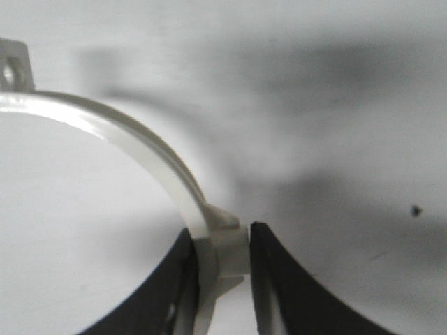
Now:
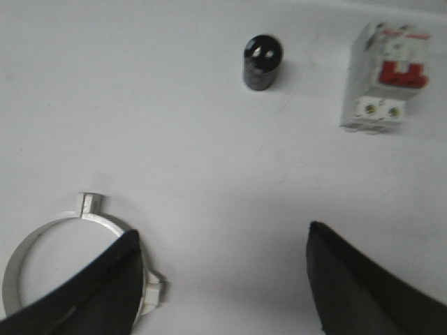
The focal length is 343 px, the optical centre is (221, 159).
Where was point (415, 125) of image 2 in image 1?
out of view
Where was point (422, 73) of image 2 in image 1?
out of view
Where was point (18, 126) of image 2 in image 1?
out of view
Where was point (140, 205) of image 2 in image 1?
out of view
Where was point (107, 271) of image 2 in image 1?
on the gripper
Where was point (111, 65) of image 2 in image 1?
out of view
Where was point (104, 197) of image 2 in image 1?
out of view
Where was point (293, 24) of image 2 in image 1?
out of view
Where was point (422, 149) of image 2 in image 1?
out of view
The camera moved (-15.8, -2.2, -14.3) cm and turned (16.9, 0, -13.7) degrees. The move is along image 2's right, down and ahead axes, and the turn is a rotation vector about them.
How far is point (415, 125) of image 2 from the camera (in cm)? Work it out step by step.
Same point in image 1: out of view, so can't triangulate
Estimated depth ~ 30.1 cm
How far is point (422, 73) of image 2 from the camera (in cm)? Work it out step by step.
Same point in image 1: out of view, so can't triangulate
Estimated depth ~ 23.4 cm
